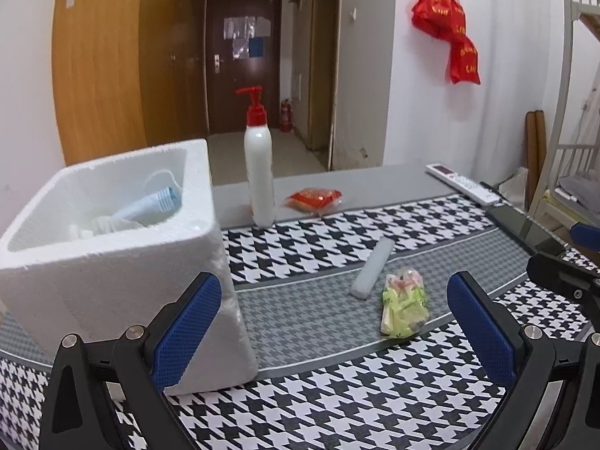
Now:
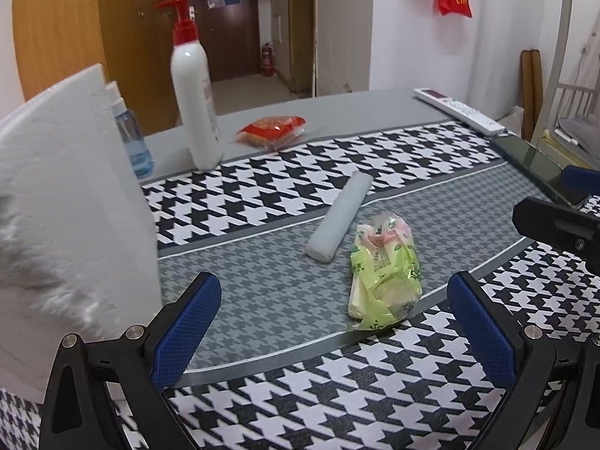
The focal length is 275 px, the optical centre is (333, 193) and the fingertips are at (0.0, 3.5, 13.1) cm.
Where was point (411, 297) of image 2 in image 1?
[423, 318]
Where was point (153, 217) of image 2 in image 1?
[226, 260]
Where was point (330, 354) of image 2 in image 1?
[369, 356]
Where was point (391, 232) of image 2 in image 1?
[409, 279]
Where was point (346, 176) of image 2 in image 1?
[375, 240]
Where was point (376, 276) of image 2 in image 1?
[399, 305]
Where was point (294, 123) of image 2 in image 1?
[333, 195]
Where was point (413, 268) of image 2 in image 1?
[423, 300]
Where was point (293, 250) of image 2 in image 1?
[340, 291]
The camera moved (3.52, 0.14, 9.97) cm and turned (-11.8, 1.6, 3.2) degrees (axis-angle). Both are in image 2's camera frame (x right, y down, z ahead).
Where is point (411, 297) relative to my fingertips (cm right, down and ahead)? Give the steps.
Same point in image 1: (423, 318)
Lens distortion: too large to triangulate
Depth: about 14.8 cm
Right of the camera: about 4.6 cm
Down from the camera: about 6.1 cm
From the fingertips = (right, down, depth) - fingertips = (4.6, 6.1, 14.8) - (0.0, 3.5, 13.1) = (4.6, 2.6, 1.7) cm
Between the fingers? no
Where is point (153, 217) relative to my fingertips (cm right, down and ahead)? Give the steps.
Same point in image 1: (226, 260)
Lens distortion: too large to triangulate
Depth: about 22.3 cm
Right of the camera: about -17.3 cm
Down from the camera: about 2.3 cm
From the fingertips = (right, down, depth) - fingertips = (-17.3, 2.3, 22.3) - (0.0, 3.5, 13.1) = (-17.3, -1.2, 9.2) cm
Between the fingers? no
